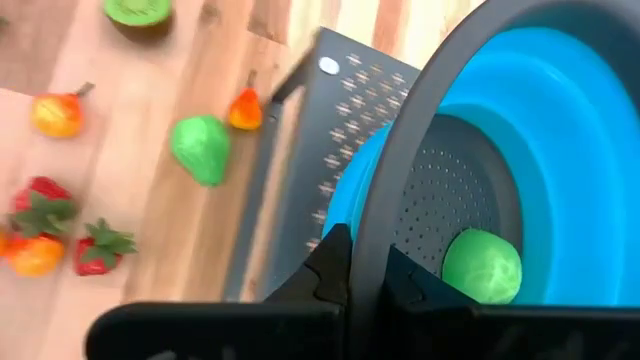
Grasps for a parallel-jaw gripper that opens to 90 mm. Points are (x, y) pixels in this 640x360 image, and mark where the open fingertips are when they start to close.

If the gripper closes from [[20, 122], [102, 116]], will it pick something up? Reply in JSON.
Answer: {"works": true}

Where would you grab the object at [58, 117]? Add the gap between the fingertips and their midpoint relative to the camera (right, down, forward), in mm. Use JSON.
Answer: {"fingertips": [[35, 145], [91, 92]], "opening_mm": 56, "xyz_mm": [-198, -49, 249]}

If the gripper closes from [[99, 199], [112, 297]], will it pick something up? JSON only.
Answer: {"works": true}

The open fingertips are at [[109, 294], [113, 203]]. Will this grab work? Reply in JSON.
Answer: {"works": true}

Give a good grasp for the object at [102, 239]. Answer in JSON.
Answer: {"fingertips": [[104, 281], [105, 216]]}

